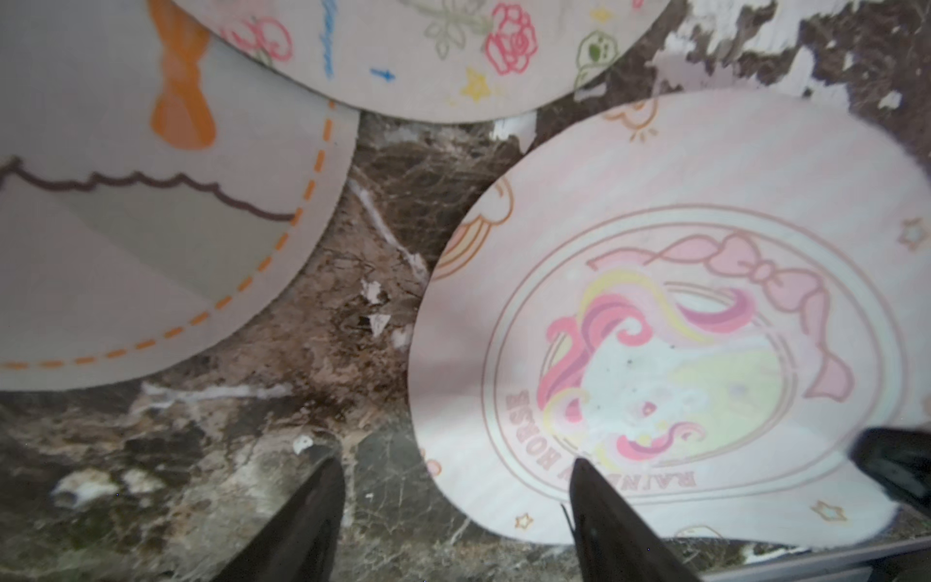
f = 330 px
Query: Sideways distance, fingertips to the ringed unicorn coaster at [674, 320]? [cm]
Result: right by 7.5 centimetres
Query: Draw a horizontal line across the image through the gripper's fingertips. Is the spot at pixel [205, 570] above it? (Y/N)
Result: N
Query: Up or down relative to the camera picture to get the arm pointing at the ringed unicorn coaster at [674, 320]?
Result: up
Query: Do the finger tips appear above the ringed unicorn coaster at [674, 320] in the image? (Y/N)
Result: N
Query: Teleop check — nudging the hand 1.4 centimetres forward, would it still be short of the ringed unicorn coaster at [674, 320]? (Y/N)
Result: Y
